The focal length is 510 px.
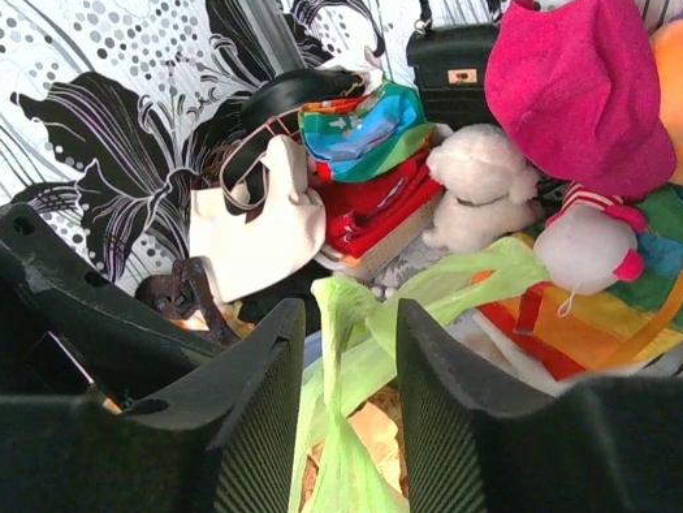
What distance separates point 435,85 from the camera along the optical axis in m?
0.672

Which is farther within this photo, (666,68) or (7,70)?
(7,70)

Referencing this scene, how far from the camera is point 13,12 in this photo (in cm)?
64.5

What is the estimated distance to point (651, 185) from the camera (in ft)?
1.845

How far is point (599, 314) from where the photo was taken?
0.620 m

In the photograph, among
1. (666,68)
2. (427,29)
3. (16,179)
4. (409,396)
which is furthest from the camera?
(16,179)

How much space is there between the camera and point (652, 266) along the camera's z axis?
2.026ft

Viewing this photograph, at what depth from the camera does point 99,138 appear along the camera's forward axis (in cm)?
77.9

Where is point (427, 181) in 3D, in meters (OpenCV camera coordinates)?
(0.130, -0.114, 0.764)

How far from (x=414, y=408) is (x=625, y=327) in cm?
59.1

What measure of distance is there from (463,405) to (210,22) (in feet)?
3.009

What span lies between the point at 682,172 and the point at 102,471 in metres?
0.652

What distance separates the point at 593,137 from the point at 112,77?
26.57 inches

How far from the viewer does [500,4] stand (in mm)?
560

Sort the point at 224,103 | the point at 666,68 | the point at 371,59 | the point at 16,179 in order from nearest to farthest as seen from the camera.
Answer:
1. the point at 666,68
2. the point at 16,179
3. the point at 371,59
4. the point at 224,103

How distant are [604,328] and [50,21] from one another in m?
0.825

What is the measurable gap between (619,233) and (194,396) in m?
0.646

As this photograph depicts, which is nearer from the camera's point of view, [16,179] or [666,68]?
[666,68]

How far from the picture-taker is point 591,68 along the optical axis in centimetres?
44.5

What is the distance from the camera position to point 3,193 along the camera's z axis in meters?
0.706

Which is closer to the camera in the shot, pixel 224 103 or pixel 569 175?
pixel 569 175

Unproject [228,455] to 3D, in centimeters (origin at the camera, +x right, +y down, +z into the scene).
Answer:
(-1.4, 2.4, 6.2)

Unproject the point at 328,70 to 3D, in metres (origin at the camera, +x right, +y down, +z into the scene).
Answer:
(-0.022, -0.311, 0.841)
